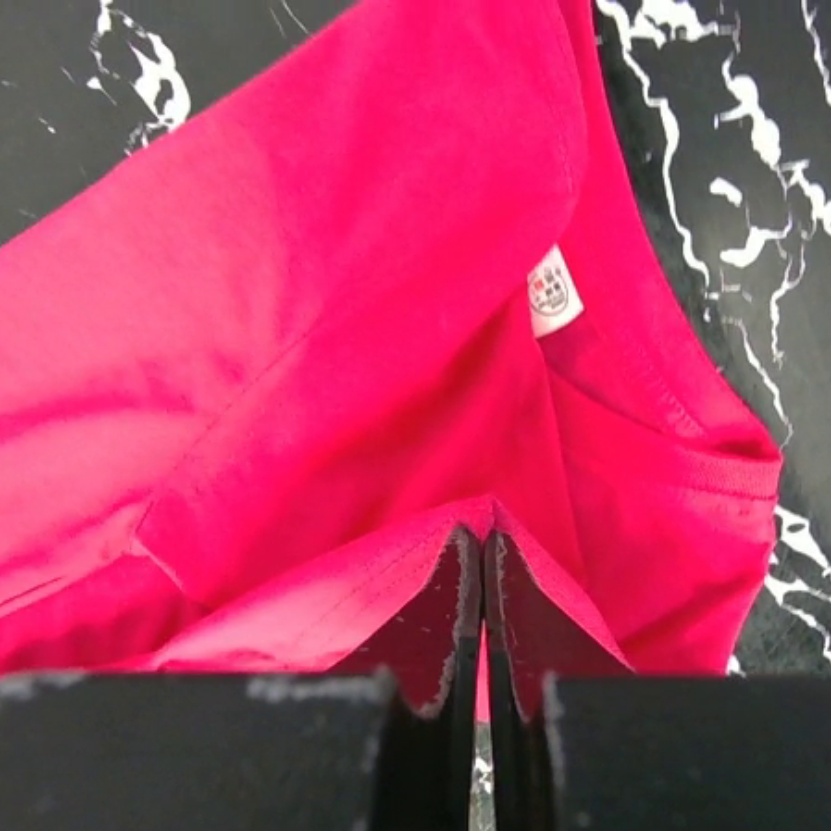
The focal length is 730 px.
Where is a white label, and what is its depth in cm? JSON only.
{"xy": [554, 300], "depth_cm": 24.5}
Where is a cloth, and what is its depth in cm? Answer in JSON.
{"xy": [200, 424], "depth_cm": 26.5}
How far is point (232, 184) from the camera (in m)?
0.240
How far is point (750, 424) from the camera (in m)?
0.252
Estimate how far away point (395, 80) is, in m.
0.228
